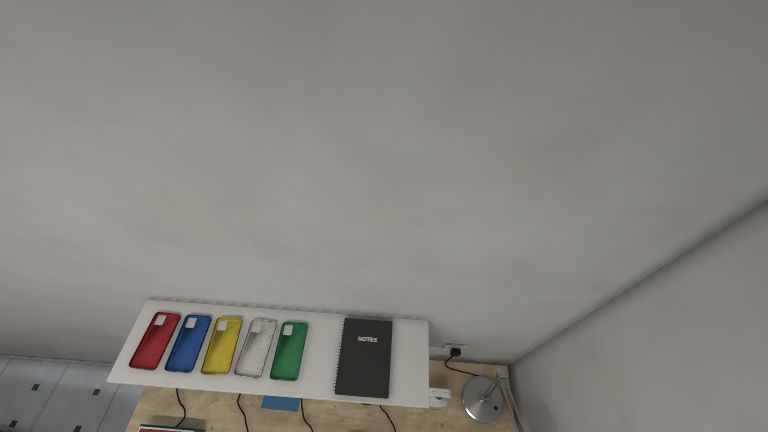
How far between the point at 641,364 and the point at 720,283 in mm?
259

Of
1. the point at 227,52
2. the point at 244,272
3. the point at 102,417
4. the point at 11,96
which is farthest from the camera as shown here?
the point at 102,417

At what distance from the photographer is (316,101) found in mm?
408

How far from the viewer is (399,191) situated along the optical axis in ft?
1.766

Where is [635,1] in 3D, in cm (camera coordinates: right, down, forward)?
(22.7, -19.3, 29.8)

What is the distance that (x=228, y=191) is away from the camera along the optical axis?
22.42 inches

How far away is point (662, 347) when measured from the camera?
0.663 meters

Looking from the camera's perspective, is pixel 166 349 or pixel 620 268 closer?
pixel 620 268

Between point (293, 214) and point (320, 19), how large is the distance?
14.12 inches

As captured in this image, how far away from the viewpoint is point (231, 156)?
1.635 feet

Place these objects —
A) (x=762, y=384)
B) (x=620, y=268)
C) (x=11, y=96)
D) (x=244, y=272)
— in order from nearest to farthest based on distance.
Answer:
(x=11, y=96)
(x=762, y=384)
(x=620, y=268)
(x=244, y=272)

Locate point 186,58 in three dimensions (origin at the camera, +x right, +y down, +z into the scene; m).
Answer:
(-0.223, -0.178, 0.373)

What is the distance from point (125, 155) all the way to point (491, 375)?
1454mm

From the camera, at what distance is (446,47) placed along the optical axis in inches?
13.52

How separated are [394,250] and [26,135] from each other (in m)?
0.620

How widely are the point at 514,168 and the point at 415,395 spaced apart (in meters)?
0.723

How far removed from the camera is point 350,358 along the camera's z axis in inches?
37.70

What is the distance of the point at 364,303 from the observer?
3.160 ft

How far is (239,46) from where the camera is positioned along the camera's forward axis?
0.358 metres

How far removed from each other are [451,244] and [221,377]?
0.763 metres

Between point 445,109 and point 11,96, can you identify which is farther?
point 11,96

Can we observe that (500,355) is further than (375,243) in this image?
Yes

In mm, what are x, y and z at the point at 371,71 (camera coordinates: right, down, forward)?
(-14, -162, 371)
